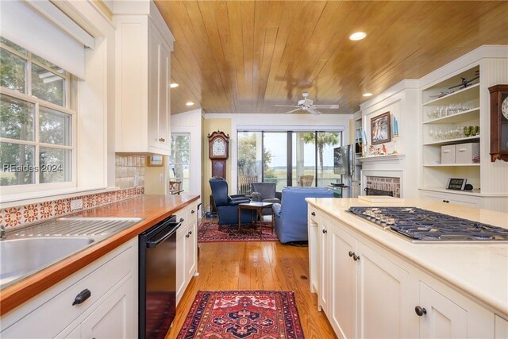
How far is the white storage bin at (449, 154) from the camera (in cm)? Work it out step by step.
Endpoints: (448, 145), (448, 164)
Real span ≈ 26.7 cm
Apparent span = 164 - 145 = 19 px
Focal length ≈ 250 px
Depth = focal length · real span / apparent span = 250 · 26.7 / 19 = 351.3 cm
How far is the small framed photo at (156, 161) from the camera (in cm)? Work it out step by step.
Endpoints: (147, 160), (164, 160)
Real span ≈ 26.3 cm
Apparent span = 164 - 147 = 17 px
Depth = focal length · real span / apparent span = 250 · 26.3 / 17 = 386.8 cm
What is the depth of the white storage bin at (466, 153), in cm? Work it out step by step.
Endpoints: (455, 153), (479, 153)
Real span ≈ 30.1 cm
Apparent span = 479 - 455 = 24 px
Depth = focal length · real span / apparent span = 250 · 30.1 / 24 = 313.5 cm
